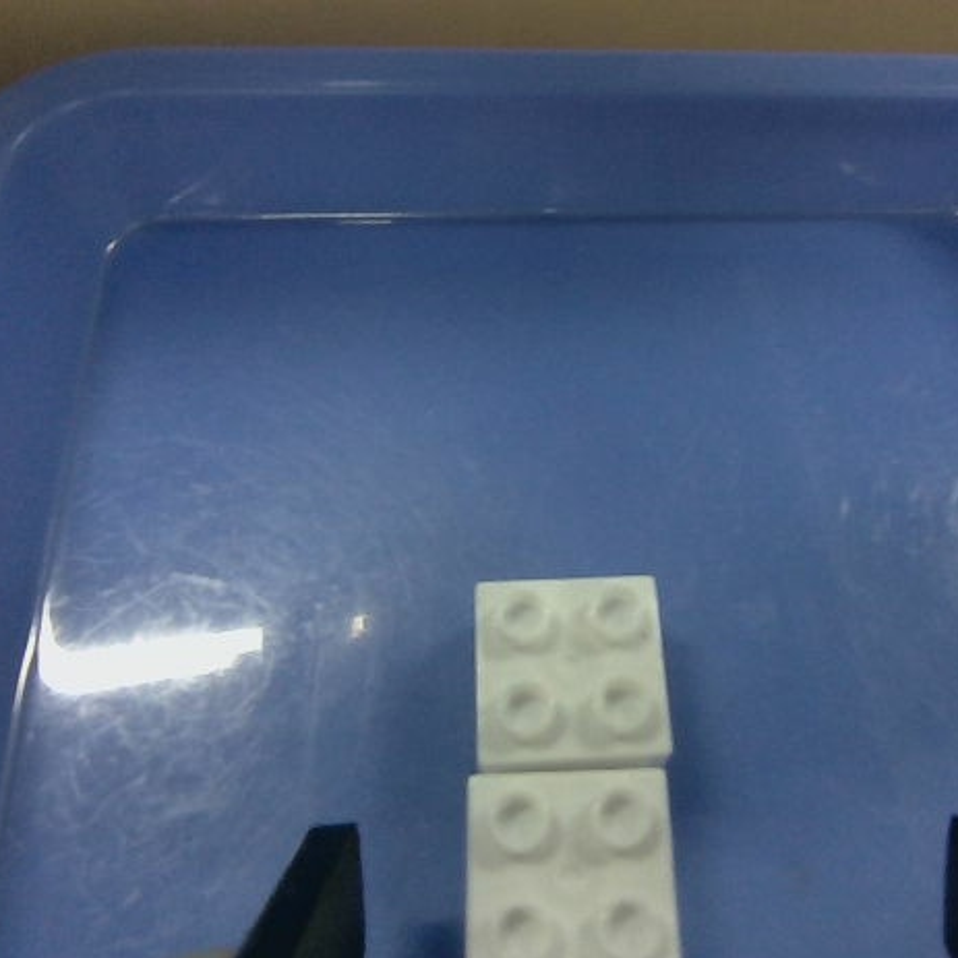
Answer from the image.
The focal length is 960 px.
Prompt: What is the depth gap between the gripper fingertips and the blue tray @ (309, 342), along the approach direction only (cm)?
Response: 6.6 cm forward.

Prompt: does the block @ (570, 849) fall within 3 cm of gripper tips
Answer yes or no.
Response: Yes

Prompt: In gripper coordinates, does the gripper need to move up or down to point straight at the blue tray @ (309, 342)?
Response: It's up.

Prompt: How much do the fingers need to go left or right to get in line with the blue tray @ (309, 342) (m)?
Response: Estimate: 0.072 m to the left.

